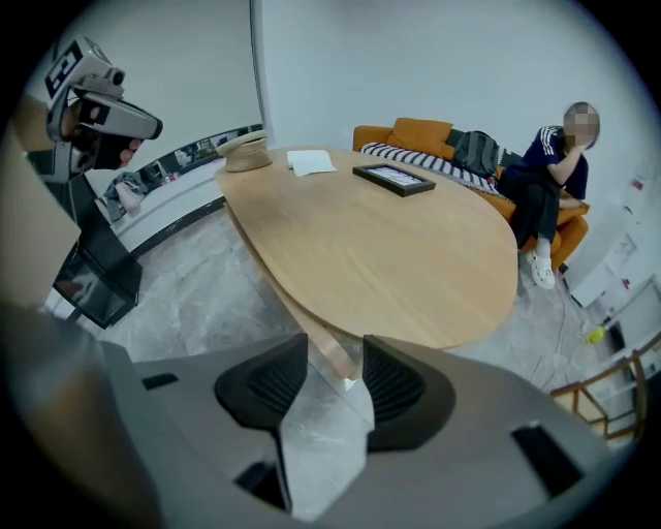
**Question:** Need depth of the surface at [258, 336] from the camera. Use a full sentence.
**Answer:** The distance between the lens and the surface at [258, 336] is 51.8 cm.

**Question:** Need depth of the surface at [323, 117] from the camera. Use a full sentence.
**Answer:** The distance between the lens and the surface at [323, 117] is 131.4 cm.

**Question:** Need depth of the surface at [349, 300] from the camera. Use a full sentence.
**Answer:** The distance between the lens and the surface at [349, 300] is 12.4 cm.

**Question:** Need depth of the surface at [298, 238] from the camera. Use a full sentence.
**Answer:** The distance between the lens and the surface at [298, 238] is 17.8 cm.

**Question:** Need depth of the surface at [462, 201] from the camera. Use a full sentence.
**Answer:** The distance between the lens and the surface at [462, 201] is 25.4 cm.

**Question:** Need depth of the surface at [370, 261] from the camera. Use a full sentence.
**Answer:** The distance between the lens and the surface at [370, 261] is 15.2 cm.

